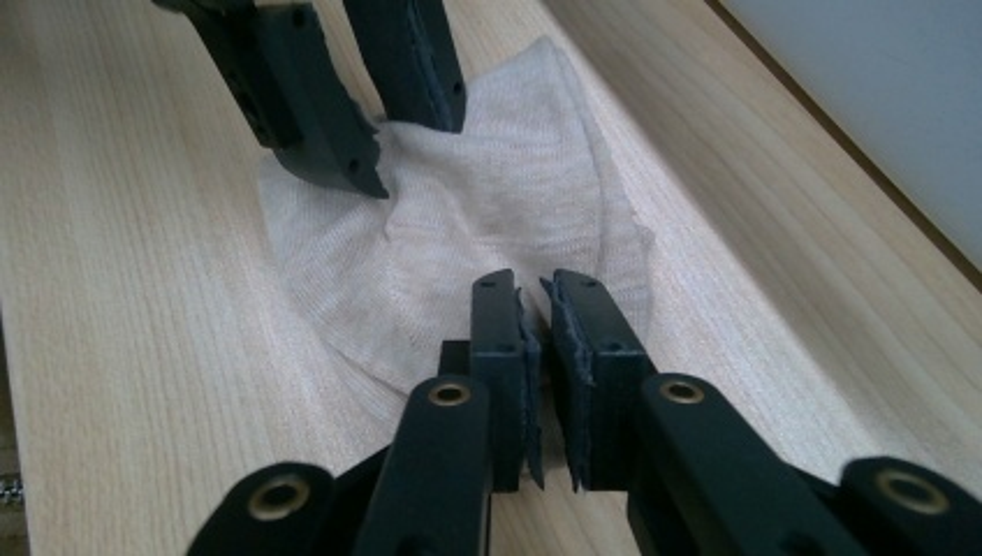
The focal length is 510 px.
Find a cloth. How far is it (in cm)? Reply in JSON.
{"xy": [506, 200], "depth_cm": 12.1}
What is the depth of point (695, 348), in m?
0.12
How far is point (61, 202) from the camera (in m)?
0.14
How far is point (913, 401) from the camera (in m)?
0.11
